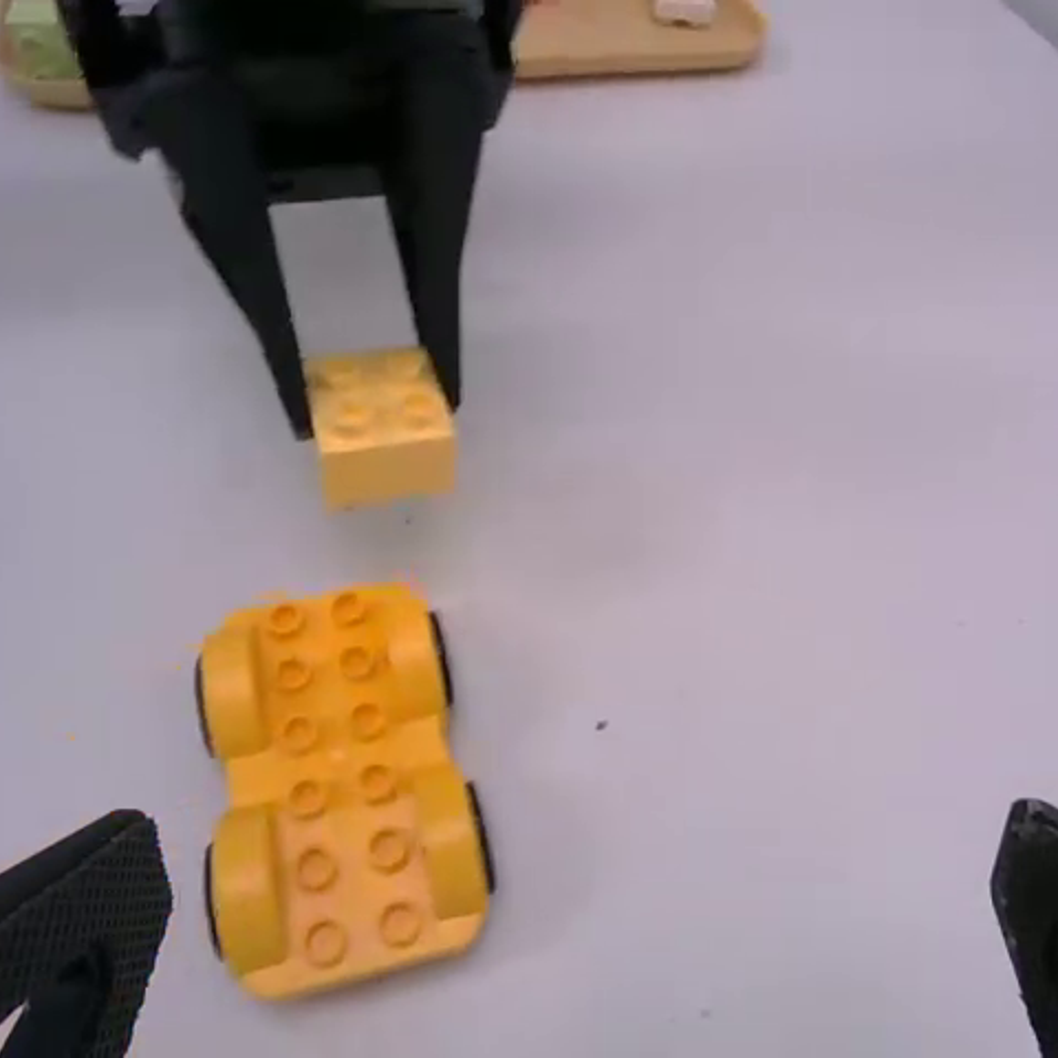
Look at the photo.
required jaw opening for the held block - 3.2 cm
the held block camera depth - 19.7 cm
